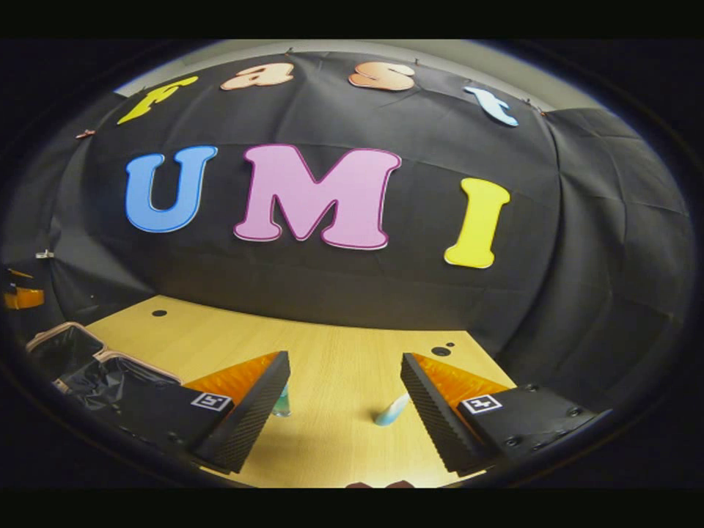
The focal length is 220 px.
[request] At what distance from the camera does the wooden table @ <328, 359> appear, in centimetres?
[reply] 47.3 centimetres
